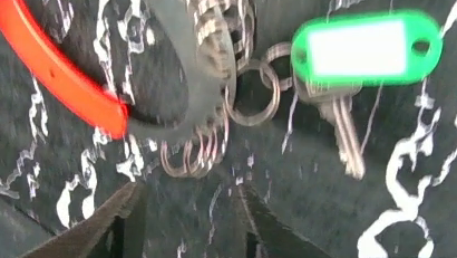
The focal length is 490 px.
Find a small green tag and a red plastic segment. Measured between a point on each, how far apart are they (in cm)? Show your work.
Small green tag: pixel (371, 49), depth ≈ 15.9 cm
Red plastic segment: pixel (93, 103), depth ≈ 21.6 cm
Gap in the image plane ≈ 10.7 cm
Depth gap = 21.6 − 15.9 = 5.7 cm
Total distance = √(gap in the image plane² + depth gap²) = √(10.7² + 5.7²) = 12.1 cm
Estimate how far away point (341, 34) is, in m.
0.16
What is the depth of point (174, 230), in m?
0.24
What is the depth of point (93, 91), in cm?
21.5
